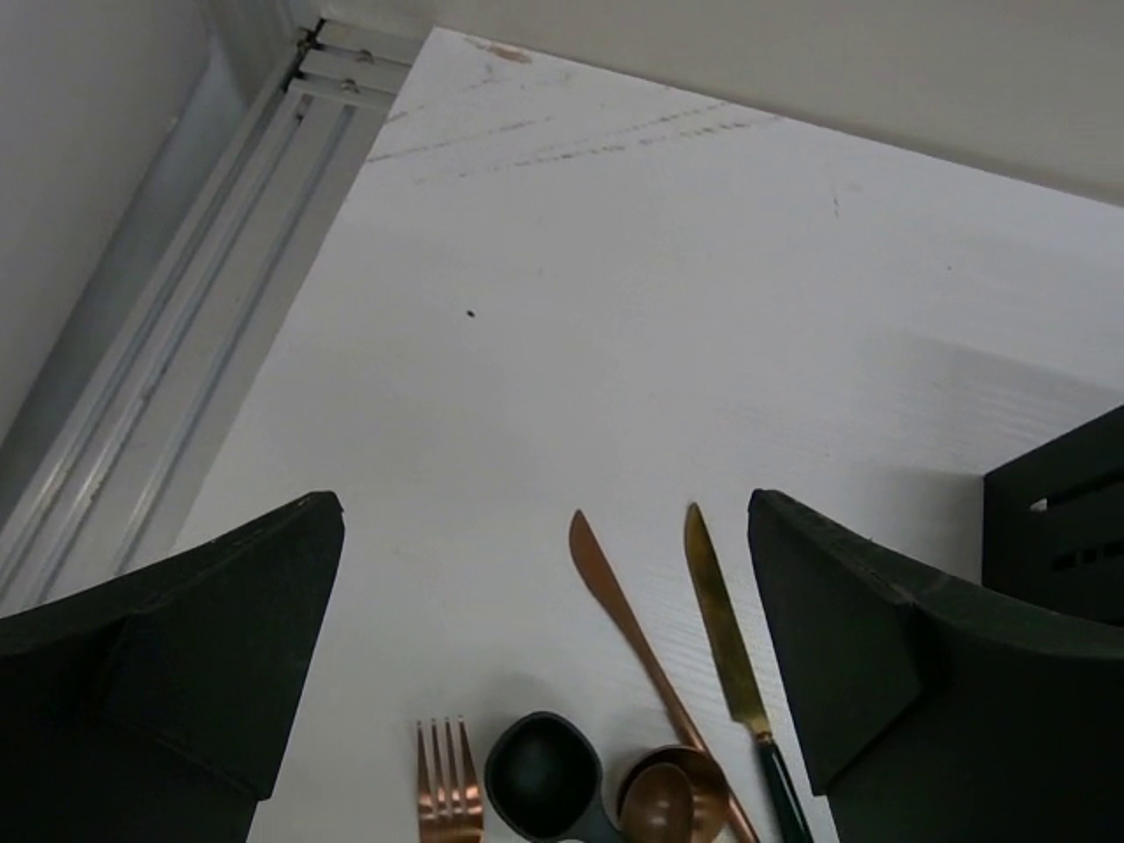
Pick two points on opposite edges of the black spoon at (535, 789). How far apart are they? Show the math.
True size: about 4.5 cm
Opposite edges: (492, 802), (601, 770)
Size in pixels = sqrt((601 - 492)^2 + (802 - 770)^2) = 114 px
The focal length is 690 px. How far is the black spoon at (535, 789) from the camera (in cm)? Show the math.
Depth = focal length * true size / size in pixels = 690 * 4.5 / 114 = 27.2 cm
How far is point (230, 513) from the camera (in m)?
0.33
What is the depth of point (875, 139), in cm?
46.8
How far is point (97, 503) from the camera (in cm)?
34.5
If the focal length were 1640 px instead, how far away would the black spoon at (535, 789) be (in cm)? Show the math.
Depth = focal length * true size / size in pixels = 1640 * 4.5 / 114 = 64.7 cm
